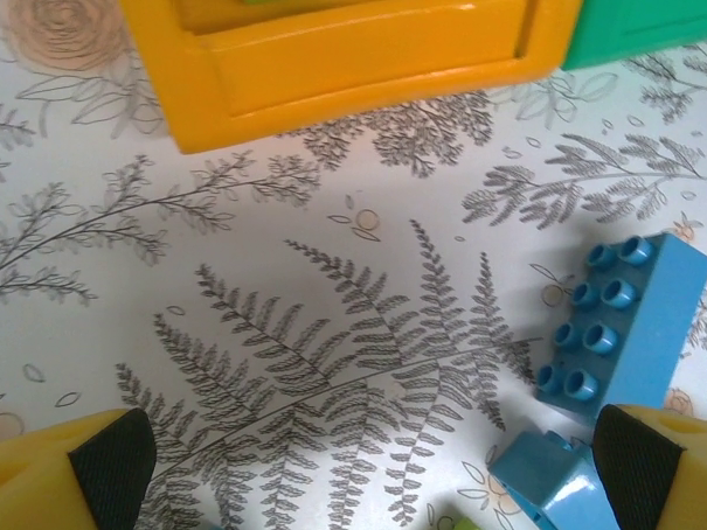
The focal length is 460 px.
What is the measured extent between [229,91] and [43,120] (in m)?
0.071

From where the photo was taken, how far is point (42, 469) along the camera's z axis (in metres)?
0.068

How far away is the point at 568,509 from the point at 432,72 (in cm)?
12.9

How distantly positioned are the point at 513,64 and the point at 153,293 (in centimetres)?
13.0

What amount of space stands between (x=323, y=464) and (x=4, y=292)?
0.109 metres

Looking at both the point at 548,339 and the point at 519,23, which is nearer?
the point at 519,23

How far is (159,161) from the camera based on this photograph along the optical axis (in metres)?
0.147

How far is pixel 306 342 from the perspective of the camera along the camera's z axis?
14.8 centimetres

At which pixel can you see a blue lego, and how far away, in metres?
(623, 326), 0.137 metres

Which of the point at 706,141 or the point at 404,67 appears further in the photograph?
the point at 706,141

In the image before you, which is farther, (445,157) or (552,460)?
(445,157)

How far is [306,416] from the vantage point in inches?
5.73

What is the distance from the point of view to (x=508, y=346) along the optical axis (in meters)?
0.160

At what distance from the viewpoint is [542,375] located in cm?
15.7

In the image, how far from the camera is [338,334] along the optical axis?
0.150 m

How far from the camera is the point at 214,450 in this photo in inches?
5.51

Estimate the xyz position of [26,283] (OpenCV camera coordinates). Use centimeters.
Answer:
(-9.7, 0.5, 13.6)

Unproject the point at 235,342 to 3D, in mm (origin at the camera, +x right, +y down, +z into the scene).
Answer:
(-37, 24, 144)
